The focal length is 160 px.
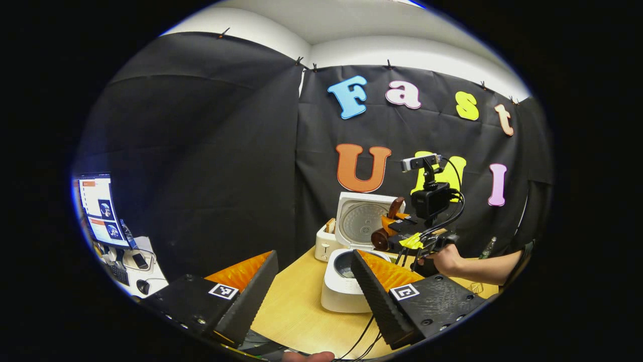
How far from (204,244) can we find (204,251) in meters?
0.042

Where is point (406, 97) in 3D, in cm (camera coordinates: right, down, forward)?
(49.5, -56.2, 70.5)

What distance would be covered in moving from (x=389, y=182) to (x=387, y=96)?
22.62 inches

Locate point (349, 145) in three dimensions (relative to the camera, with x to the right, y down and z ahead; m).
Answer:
(0.161, -0.240, 0.863)

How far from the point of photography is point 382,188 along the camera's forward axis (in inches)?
31.99

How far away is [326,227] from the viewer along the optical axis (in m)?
0.703

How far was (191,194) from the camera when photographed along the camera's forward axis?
476 mm

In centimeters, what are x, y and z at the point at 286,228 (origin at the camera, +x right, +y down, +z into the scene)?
(-21.2, 31.1, 93.5)

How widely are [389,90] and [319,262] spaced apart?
109.7 cm

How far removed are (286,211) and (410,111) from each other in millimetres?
984

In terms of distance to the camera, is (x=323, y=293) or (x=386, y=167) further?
(x=386, y=167)

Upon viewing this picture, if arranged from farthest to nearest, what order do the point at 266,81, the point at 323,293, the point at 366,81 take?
the point at 366,81 > the point at 266,81 > the point at 323,293

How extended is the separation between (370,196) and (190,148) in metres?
0.690

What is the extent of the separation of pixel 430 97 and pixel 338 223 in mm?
938

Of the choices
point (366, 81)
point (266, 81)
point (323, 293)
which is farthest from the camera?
point (366, 81)

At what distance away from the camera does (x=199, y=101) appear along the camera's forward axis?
42.1 cm

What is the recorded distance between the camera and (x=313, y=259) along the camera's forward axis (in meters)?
0.641

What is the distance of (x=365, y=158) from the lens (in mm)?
837

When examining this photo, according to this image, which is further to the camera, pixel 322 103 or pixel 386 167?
pixel 322 103

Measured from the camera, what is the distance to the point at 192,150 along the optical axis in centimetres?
45.9

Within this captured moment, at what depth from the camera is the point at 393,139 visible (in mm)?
775

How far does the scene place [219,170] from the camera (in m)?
0.578

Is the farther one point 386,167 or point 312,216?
point 312,216
